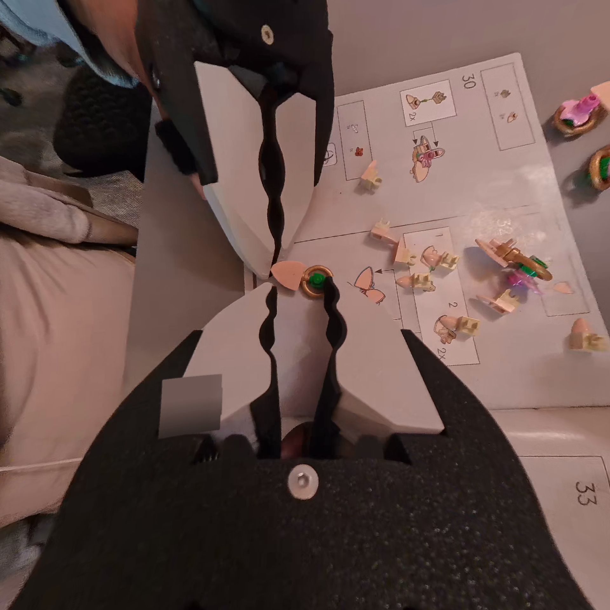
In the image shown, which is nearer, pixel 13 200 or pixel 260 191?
pixel 260 191

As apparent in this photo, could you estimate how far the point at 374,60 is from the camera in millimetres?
171

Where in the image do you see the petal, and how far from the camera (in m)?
[286, 274], 0.147 m

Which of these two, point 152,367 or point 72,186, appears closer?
point 152,367

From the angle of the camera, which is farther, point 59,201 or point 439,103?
point 59,201

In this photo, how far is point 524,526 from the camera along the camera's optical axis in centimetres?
4.7

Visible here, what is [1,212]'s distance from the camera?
21.3 cm

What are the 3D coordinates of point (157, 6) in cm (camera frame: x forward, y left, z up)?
(8.4, 4.9, 9.8)

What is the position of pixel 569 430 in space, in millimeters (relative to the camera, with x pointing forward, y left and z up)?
(115, -119, -56)

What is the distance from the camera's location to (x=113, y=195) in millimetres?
1138

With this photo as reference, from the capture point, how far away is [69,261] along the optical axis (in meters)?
0.23

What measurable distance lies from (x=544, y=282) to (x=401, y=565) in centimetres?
14.7

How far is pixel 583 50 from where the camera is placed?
0.15 metres

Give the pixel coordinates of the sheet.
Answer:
[495, 379]

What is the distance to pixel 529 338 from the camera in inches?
4.92

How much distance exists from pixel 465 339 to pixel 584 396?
53mm

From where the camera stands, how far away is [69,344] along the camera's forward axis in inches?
8.11

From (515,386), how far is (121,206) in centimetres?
142.1

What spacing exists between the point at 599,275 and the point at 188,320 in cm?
22.2
